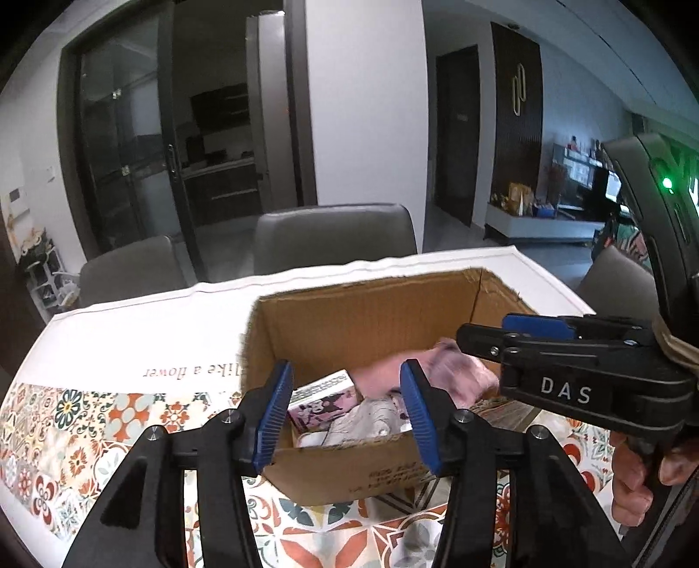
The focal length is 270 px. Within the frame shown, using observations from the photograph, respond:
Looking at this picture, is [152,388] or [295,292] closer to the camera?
[295,292]

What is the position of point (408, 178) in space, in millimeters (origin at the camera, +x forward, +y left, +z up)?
(1261, -320, 607)

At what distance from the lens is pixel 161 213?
121.5 cm

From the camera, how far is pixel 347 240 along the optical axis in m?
0.584

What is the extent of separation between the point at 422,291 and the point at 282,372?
0.177 metres

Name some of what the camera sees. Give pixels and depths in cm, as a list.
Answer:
- low cabinet [546, 222]: 191.6 cm
- cloth [188, 371]: 33.8 cm

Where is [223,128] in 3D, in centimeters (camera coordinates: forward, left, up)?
(254.7, 148.7, 204.7)

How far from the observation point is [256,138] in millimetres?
1240

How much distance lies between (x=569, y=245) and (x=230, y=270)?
136.75 inches

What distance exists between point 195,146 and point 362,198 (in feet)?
9.051

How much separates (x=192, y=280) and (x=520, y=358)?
5.742 ft

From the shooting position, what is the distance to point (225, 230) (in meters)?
2.770

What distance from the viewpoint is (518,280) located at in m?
0.496

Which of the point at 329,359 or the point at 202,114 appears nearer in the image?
the point at 329,359

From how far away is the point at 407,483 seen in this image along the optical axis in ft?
0.608

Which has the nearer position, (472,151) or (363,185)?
(363,185)

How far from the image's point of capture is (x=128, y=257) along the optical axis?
50.8 cm

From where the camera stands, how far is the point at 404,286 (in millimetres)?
243
